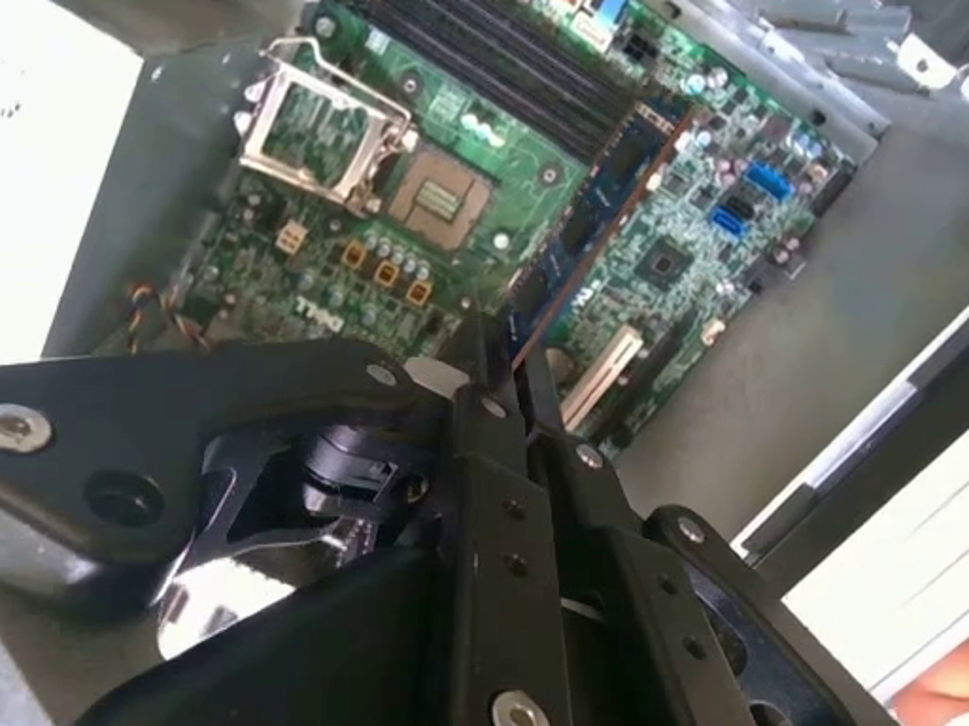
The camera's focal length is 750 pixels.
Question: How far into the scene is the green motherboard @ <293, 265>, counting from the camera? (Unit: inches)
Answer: Estimated at 14.5 inches.

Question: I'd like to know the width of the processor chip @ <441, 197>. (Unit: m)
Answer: That'd be about 0.039 metres.

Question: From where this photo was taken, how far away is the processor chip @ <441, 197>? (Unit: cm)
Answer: 35.5 centimetres or so.

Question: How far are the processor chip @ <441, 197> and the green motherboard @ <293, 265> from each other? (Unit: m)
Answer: The distance is about 0.080 metres.

